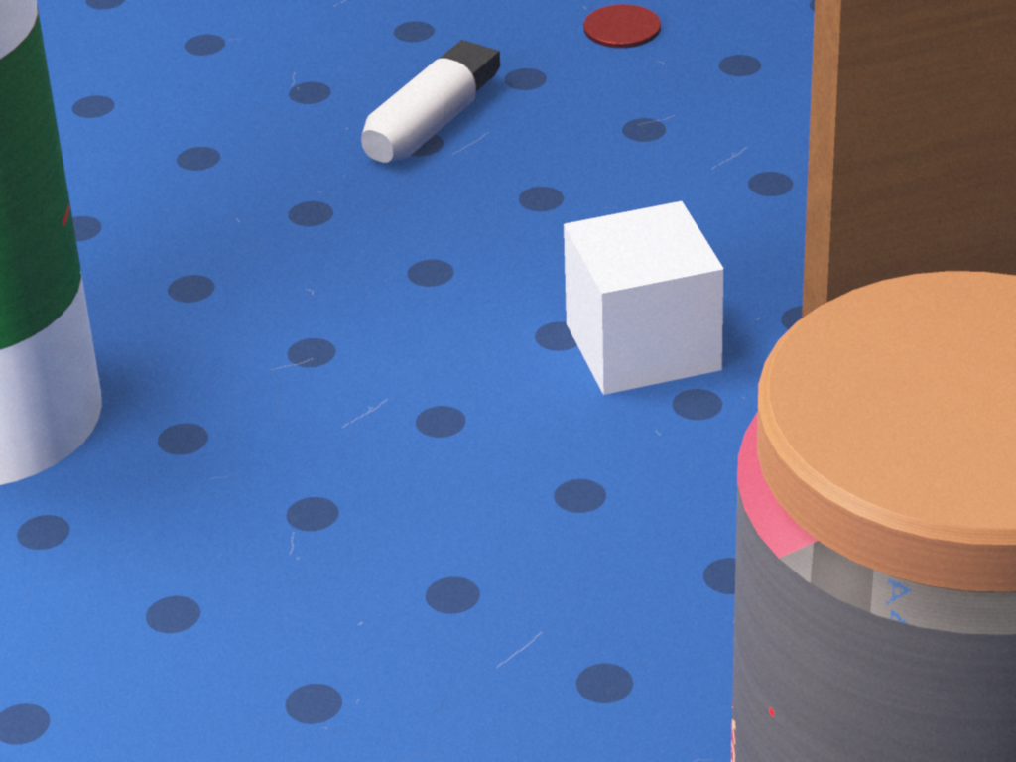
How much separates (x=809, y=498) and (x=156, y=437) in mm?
240

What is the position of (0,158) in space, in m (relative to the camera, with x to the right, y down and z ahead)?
(-0.116, -0.051, 0.604)

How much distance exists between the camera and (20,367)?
25.07 inches

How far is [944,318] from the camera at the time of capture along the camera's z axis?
50.6 centimetres

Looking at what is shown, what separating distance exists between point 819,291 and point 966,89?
0.062 metres

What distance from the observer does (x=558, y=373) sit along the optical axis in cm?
68.1

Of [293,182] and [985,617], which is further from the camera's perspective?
[293,182]

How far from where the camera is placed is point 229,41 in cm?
82.1

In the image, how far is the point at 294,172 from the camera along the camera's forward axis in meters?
0.761

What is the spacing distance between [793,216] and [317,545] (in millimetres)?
183

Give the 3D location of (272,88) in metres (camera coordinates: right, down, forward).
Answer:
(-0.071, -0.089, 0.798)

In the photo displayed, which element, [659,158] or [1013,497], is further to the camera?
[659,158]

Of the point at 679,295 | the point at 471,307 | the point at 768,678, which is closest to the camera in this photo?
the point at 768,678

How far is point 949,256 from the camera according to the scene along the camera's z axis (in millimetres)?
644

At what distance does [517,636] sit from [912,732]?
0.140m

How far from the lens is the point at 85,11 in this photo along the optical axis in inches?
33.05

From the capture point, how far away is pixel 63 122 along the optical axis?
0.787 m
